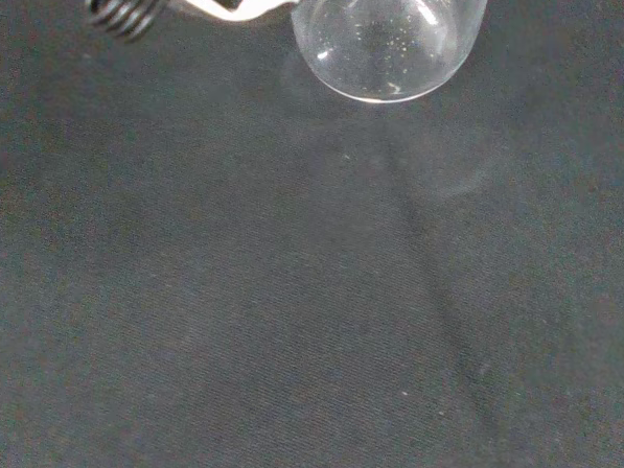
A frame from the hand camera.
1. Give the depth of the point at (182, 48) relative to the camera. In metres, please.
0.224m
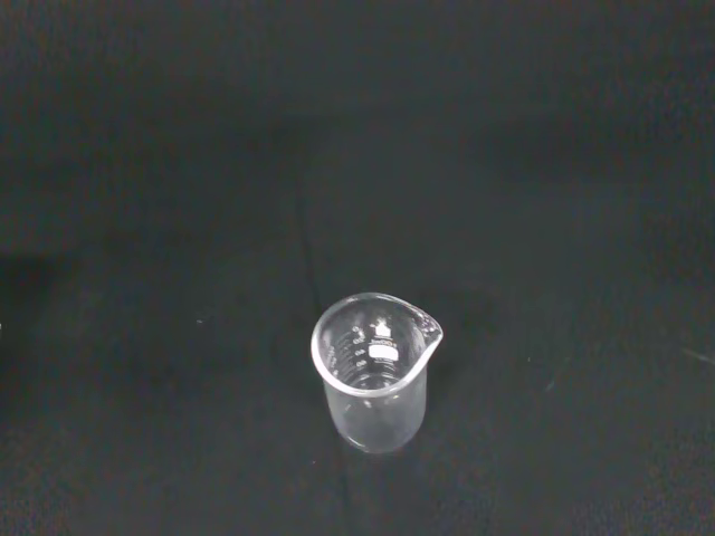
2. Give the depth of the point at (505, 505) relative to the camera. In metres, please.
0.340m
